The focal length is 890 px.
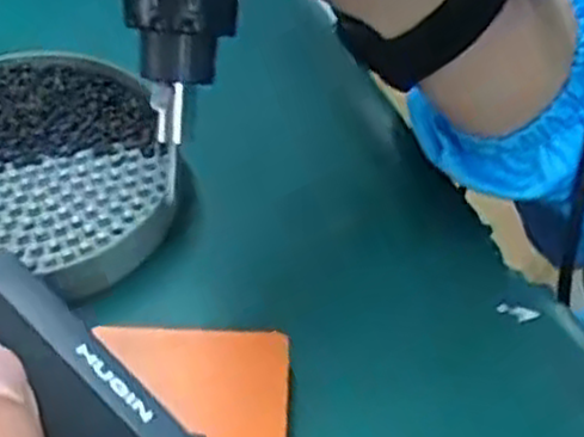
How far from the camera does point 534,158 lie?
33.5 centimetres

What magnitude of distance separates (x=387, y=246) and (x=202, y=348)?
0.326 ft

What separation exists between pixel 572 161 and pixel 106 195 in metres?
0.177

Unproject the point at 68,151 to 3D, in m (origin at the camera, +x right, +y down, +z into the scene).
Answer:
(-0.089, -0.027, 0.358)

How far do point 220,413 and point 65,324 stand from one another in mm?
109

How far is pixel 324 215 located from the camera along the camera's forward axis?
0.365 m

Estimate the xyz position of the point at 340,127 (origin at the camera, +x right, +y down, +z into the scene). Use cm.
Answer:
(2.1, -3.9, 38.8)

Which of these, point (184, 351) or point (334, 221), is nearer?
point (184, 351)

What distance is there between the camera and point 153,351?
0.294m

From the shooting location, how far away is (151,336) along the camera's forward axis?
0.978ft

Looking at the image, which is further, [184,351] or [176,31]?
[184,351]

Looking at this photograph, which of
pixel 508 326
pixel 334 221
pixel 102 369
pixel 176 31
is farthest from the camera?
pixel 334 221

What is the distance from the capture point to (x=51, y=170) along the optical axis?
35.2cm

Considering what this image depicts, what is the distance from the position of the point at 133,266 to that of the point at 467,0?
0.154 meters

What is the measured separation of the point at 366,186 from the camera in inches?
14.74

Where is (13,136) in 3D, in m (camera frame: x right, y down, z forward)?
(-0.111, -0.033, 0.360)

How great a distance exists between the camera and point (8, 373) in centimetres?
16.2

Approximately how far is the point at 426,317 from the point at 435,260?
0.094 ft

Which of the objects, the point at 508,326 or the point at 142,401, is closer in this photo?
the point at 142,401

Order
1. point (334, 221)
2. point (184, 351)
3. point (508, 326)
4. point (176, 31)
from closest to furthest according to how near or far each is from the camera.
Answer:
point (176, 31) < point (184, 351) < point (508, 326) < point (334, 221)

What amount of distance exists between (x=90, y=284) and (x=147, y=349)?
48 mm

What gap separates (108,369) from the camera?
18.2 cm

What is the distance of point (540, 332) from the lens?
31.9 cm
